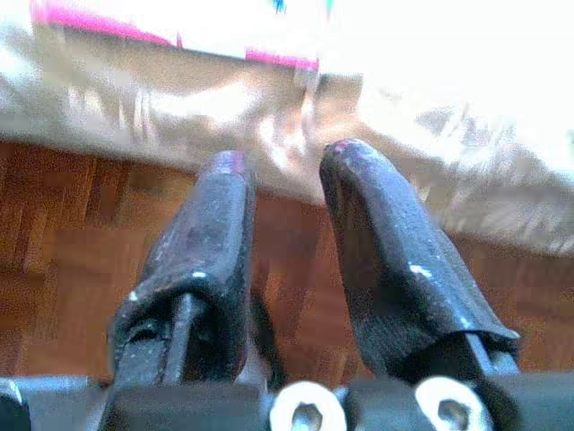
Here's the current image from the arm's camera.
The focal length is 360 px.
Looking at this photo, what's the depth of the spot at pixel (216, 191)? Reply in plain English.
The estimated depth of the spot at pixel (216, 191) from the camera is 6.9 centimeters.
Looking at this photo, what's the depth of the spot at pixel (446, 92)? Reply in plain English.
The estimated depth of the spot at pixel (446, 92) from the camera is 25.5 centimeters.
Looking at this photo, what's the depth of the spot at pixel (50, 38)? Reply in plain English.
The estimated depth of the spot at pixel (50, 38) from the camera is 26.4 centimeters.
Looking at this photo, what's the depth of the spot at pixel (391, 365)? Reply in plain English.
The estimated depth of the spot at pixel (391, 365) from the camera is 6.7 centimeters.
